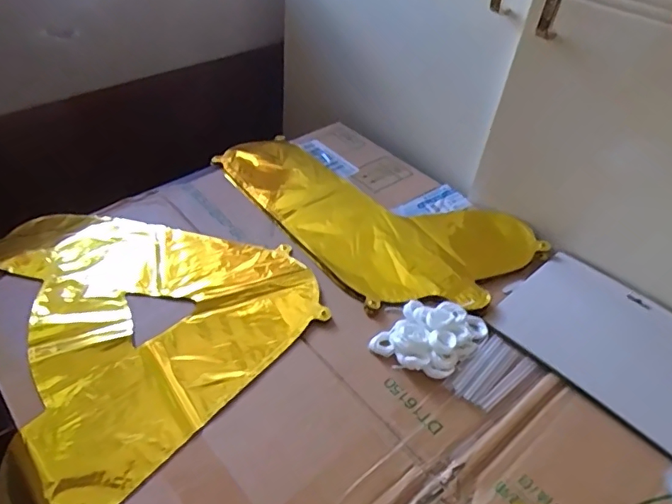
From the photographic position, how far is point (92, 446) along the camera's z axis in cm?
42.5

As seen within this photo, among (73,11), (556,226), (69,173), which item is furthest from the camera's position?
(69,173)

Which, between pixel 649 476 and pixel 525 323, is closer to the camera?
pixel 649 476

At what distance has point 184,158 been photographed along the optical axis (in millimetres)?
1155

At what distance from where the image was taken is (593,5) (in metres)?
0.53

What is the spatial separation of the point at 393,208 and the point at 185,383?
356 millimetres

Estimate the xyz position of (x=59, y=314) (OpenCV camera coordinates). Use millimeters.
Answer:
(-285, 65, 519)

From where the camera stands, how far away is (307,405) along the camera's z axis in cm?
46.8

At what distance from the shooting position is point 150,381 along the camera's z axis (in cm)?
46.4

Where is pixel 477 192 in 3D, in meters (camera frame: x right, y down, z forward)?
(0.184, -0.077, 0.701)

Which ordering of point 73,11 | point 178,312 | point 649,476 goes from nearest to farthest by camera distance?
point 649,476
point 178,312
point 73,11

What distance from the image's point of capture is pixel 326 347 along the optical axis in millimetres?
518

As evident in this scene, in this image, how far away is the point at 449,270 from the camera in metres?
0.61

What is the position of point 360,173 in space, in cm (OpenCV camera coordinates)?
(3.4, -11.1, 74.1)

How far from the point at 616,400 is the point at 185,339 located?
0.41 meters

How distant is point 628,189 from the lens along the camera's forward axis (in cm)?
61.4

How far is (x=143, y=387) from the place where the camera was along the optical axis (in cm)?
46.0

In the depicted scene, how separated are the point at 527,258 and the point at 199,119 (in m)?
0.78

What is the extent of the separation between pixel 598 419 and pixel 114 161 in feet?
3.23

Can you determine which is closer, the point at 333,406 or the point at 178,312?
the point at 333,406

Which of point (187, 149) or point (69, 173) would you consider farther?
point (187, 149)

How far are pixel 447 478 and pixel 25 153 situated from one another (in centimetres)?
92.2
